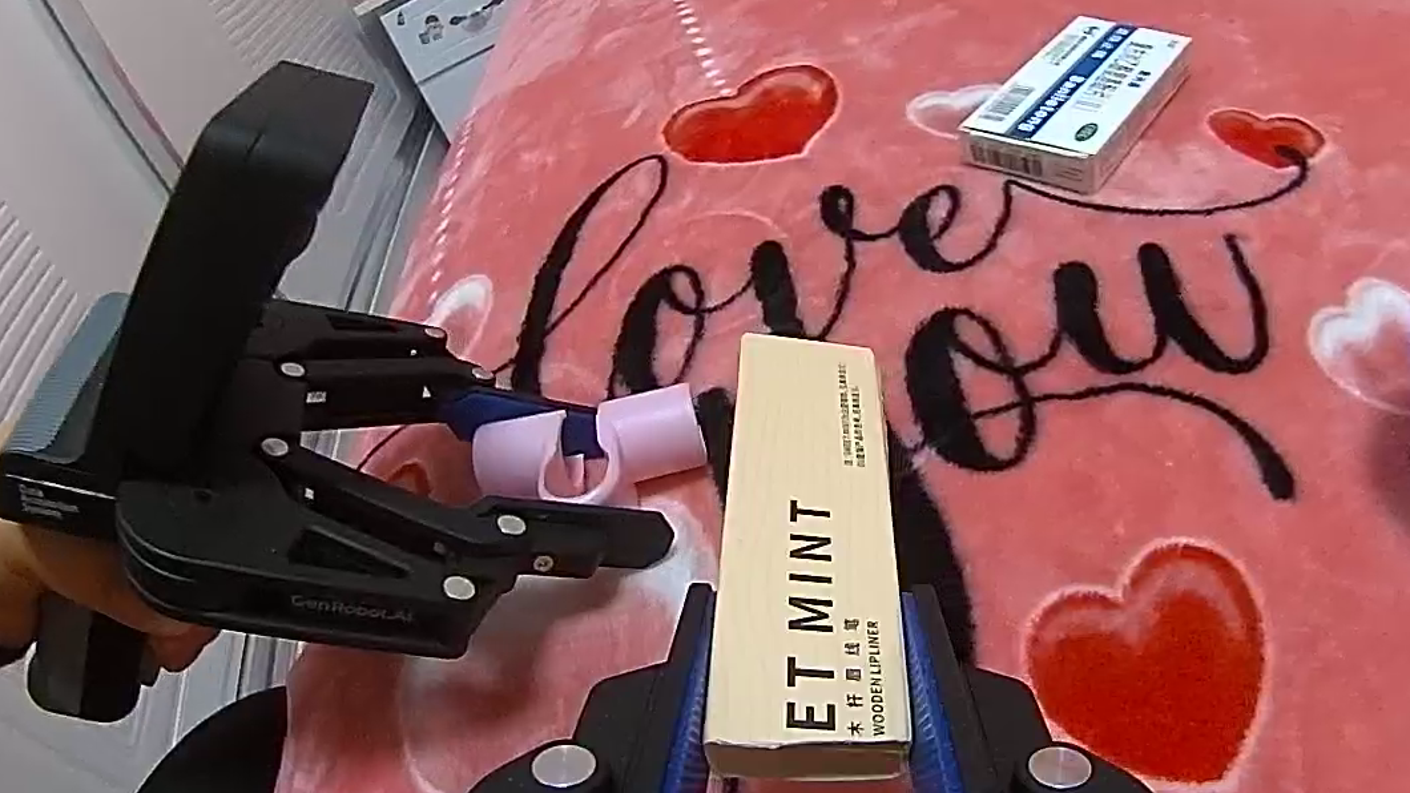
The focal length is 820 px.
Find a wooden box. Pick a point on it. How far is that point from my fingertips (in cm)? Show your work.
Where the fingertips would meet: pixel (803, 634), depth ≈ 12.9 cm
Wooden box: pixel (808, 547), depth ≈ 12.1 cm
Forward = object depth - fingertip depth = 12.1 - 12.9 = -0.8 cm
Right of the fingertips ≈ 0.1 cm
Down from the fingertips ≈ -1.6 cm
Straight-line distance = sqrt(forward^2 + right^2 + down^2) = sqrt((-0.8)^2 + 0.1^2 + (-1.6)^2) = 1.8 cm
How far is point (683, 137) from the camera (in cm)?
37.5
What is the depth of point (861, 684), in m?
0.103
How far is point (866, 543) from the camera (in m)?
0.123
